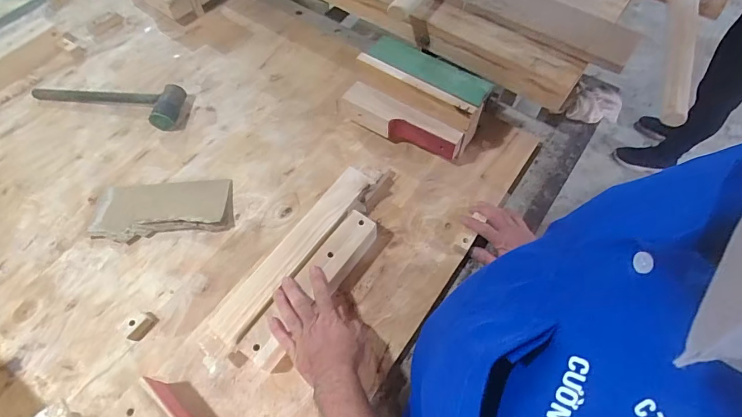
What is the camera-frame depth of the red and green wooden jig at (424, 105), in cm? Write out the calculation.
Opposite edges: (356, 64), (478, 122)
Actual span parallel to the image plane: about 26.0 cm
Span in pixels = sqrt((478 - 356)^2 + (122 - 64)^2) = 135 px
Focal length: about 420 px
Distance from the camera = focal length * actual span / span in pixels = 420 * 26.0 / 135 = 80.9 cm
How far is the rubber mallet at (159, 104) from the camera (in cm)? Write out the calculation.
Opposite edges: (33, 97), (186, 92)
Actual span parallel to the image plane: about 33.4 cm
Span in pixels = sqrt((186 - 33)^2 + (97 - 92)^2) = 153 px
Distance from the camera = focal length * actual span / span in pixels = 420 * 33.4 / 153 = 91.7 cm
